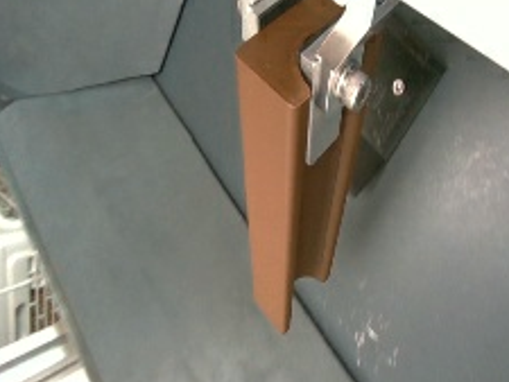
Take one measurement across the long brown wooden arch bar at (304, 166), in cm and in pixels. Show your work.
Actual size ≈ 13.1 cm
Edge pixels: (294, 7), (312, 278)
Size in the image = √((312 − 294)² + (278 − 7)²) = 272 px
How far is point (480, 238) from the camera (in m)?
0.288
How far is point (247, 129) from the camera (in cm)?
13.3
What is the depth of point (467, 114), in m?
0.286
